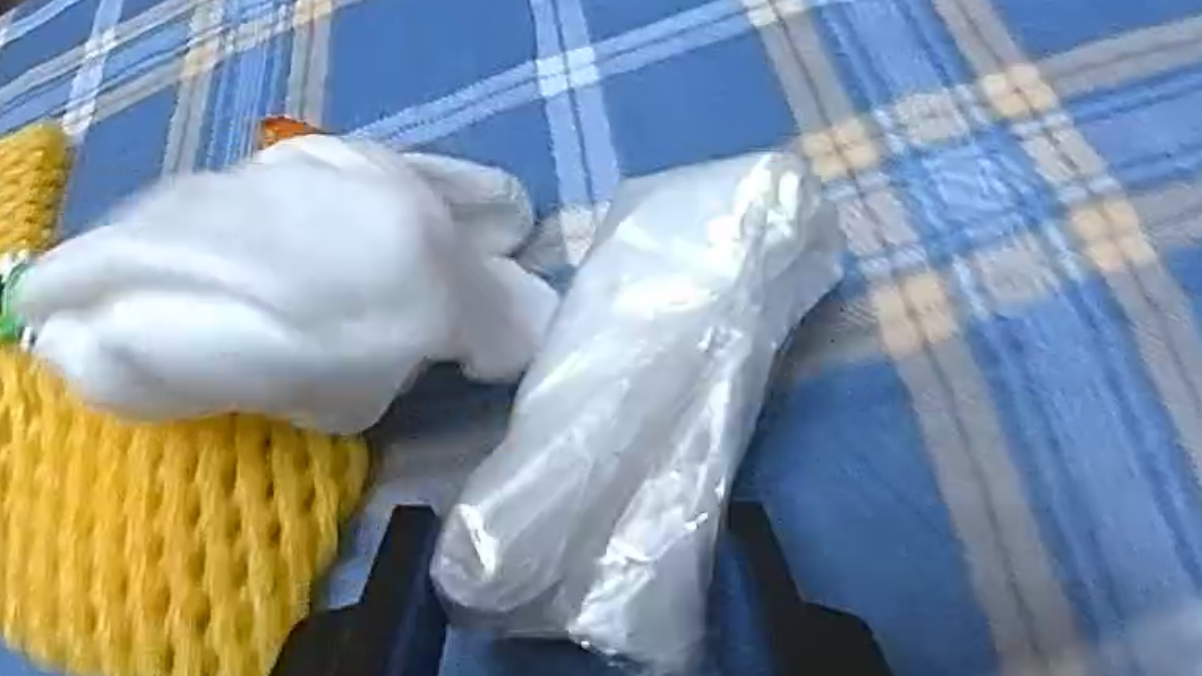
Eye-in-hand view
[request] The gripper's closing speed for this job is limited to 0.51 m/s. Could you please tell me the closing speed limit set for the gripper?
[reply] The gripper's closing speed limit is 0.51 m/s.
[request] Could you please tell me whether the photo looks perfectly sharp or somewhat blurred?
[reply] The photo looks somewhat blurred, with soft edges in places.
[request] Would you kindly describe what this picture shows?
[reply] A black gripper is positioned around a clear plastic-wrapped white item on a blue plaid cloth, beside a crumpled white cloth and a yellow textured item.
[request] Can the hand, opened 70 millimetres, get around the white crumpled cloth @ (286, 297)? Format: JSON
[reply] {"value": true}
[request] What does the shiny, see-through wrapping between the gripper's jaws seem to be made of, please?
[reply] Thin clear plastic
